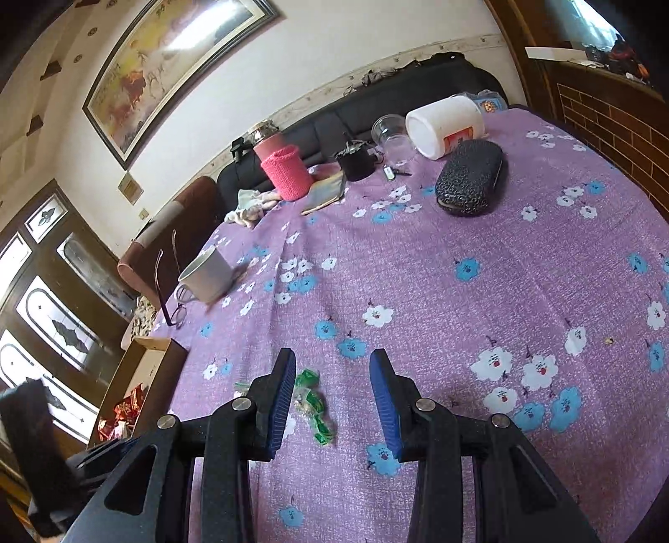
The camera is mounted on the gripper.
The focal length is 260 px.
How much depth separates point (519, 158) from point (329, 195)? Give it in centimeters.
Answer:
20.0
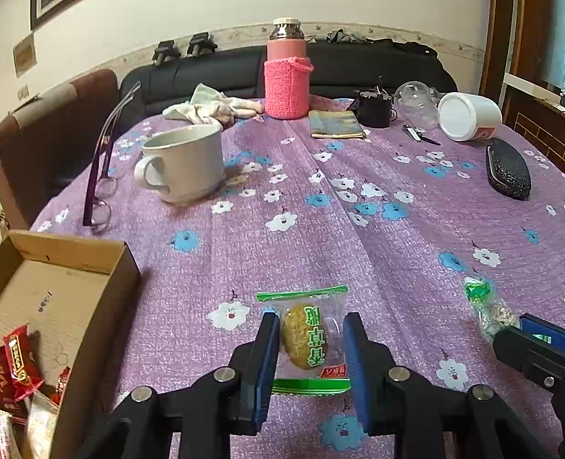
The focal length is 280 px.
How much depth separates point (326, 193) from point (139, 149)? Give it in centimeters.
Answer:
14.9
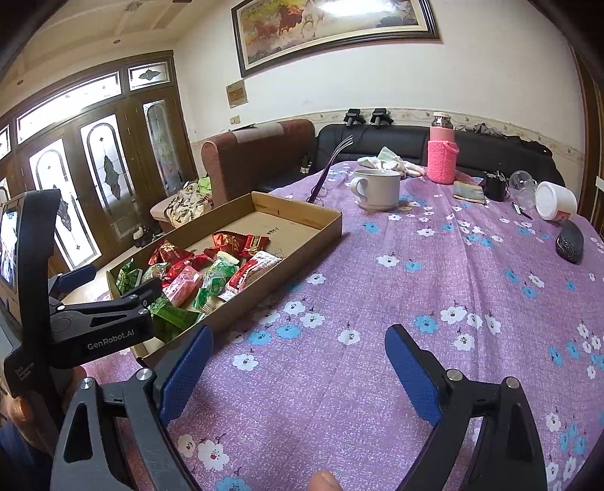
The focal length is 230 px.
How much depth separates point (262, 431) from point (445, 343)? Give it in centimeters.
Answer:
3.4
